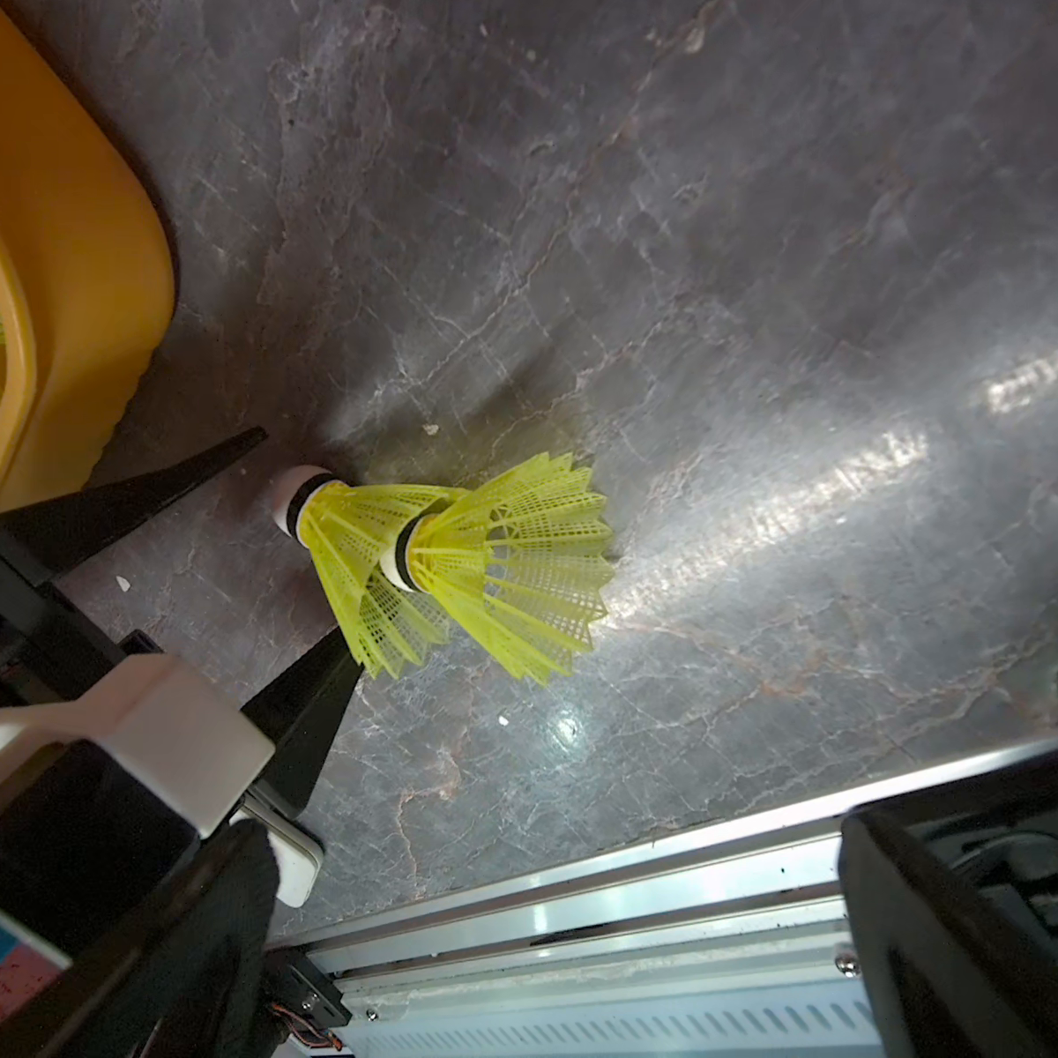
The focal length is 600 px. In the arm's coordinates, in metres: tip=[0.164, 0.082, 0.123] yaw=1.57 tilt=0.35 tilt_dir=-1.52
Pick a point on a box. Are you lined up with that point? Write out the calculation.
Box: pixel (85, 229)
Spot straight below the gripper: (684, 518)
Error right in the picture ≈ -0.177 m
Error up in the picture ≈ 0.079 m
Picture right, in the arm's axes = (cos(yaw), sin(yaw)) = (cos(1.57), sin(1.57)) = (0.001, 1.000)
Picture up, in the arm's axes = (-sin(yaw), cos(yaw)) = (-1.000, 0.001)
Move = error right × picture right + error up × picture up = -0.177 × (0.001, 1.000) + 0.079 × (-1.000, 0.001) = (-0.079, -0.177) m
New position = tip + move = (0.164, 0.082) + (-0.079, -0.177) = (0.085, -0.095) m
Distance to move = √((-0.079)² + (-0.177)²) = 0.194 m
Lined up (within 0.02 m)? 0.194 ≥ 0.02, so no
